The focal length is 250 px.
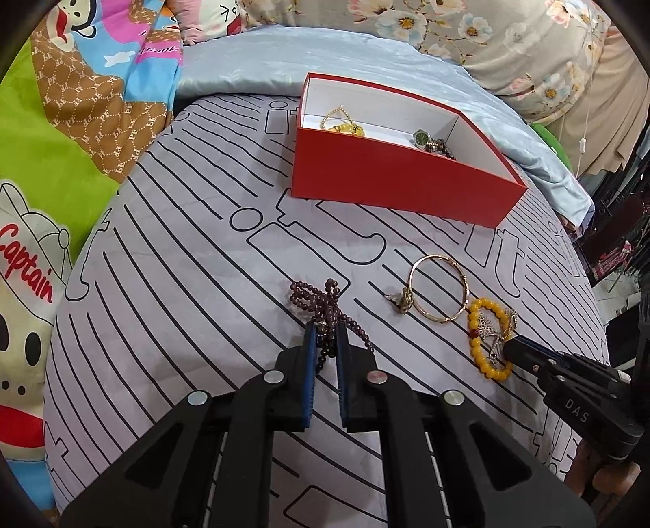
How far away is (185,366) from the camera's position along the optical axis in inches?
4.81

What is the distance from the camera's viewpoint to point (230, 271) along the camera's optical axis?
0.524 feet

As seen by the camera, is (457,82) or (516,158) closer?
(516,158)

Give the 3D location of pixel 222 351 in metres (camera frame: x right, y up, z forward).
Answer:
(-0.061, -0.052, 0.132)

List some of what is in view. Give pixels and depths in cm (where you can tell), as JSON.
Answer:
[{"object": "dark purple bead strand", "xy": [321, 302]}, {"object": "striped bedsheet", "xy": [183, 264], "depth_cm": 15.5}, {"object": "red box", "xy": [390, 170], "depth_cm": 18.0}]

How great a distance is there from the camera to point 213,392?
0.12 metres

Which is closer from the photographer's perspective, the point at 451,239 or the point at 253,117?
the point at 451,239

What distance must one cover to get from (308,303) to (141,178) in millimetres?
209

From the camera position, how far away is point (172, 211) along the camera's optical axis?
0.18m

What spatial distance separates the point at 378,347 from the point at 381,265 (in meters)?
0.06

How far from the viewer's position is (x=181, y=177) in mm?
198

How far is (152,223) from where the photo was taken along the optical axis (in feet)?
0.55

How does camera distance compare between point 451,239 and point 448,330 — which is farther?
point 451,239

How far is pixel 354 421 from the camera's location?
0.07 m

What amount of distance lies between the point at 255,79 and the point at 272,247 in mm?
300

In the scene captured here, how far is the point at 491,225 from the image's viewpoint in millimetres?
231

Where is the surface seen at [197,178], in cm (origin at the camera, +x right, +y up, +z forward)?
(-11.9, 8.0, 20.1)

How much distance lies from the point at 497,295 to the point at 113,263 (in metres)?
0.33
